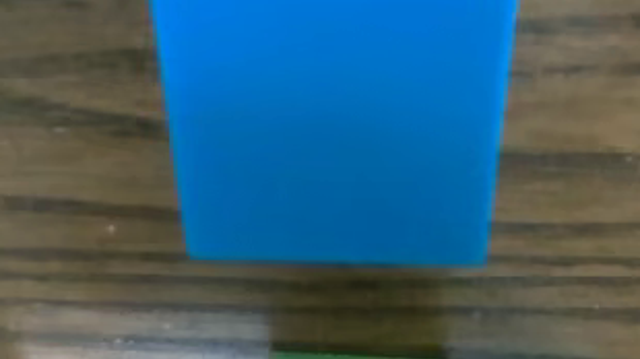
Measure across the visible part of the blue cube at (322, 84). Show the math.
Real size ≈ 2.5 cm
Endpoints: (164, 84), (506, 84)
Apparent size = 506 - 164 = 342 px
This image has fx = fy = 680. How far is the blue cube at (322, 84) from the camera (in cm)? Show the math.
Depth = focal length * real size / apparent size = 680 * 2.5 / 342 = 5.0 cm
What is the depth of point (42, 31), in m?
0.076
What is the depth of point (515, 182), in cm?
8.2
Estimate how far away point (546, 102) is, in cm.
7.7
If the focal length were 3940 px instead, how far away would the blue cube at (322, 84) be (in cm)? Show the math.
Depth = focal length * real size / apparent size = 3940 * 2.5 / 342 = 28.8 cm
